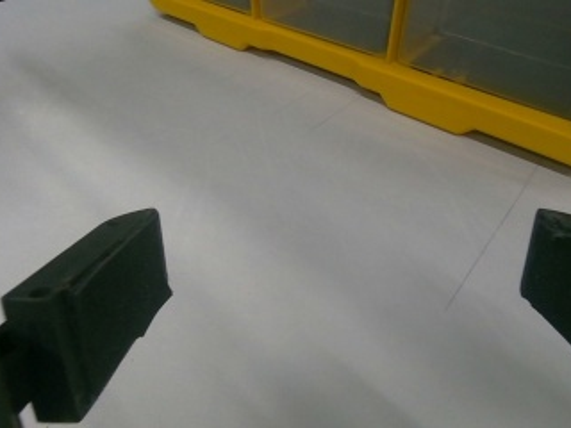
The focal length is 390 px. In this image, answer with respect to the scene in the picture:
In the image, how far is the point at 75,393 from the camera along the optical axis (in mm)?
63

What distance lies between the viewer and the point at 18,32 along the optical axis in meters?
0.354

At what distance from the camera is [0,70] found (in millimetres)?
302

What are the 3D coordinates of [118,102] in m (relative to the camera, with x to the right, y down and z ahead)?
(-0.111, -0.075, 0.266)

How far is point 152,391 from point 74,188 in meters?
0.122

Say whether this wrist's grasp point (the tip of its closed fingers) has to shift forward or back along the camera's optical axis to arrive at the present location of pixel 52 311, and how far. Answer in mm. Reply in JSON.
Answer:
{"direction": "back", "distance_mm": 52}

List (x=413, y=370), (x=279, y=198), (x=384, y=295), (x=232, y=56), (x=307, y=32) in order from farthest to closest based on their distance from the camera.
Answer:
(x=232, y=56), (x=307, y=32), (x=279, y=198), (x=384, y=295), (x=413, y=370)

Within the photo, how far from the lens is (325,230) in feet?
0.587

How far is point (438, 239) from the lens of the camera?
17.2 cm

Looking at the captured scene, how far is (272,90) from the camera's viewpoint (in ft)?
0.900

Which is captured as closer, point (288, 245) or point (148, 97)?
point (288, 245)

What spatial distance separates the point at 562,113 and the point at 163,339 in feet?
0.716

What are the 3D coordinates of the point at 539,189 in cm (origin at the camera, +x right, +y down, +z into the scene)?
(13.3, -1.3, 19.3)

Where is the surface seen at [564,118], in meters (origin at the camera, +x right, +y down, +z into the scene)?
(0.146, -0.050, 0.192)

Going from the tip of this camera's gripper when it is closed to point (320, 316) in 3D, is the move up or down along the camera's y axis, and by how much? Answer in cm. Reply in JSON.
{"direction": "down", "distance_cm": 3.1}

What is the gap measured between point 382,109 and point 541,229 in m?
0.184

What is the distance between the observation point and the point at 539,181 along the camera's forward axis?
0.649 ft

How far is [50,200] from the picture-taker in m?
0.198

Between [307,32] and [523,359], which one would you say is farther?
[307,32]

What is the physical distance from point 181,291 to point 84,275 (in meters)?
0.095

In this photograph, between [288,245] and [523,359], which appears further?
[288,245]

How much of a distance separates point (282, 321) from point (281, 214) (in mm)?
57

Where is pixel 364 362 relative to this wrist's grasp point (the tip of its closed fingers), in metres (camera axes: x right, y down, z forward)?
(0.012, 0.044, 0.023)

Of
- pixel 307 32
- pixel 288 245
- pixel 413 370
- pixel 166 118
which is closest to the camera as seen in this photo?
pixel 413 370

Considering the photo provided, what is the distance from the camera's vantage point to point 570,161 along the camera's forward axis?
19.0 centimetres

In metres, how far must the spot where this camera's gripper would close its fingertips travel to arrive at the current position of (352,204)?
0.083
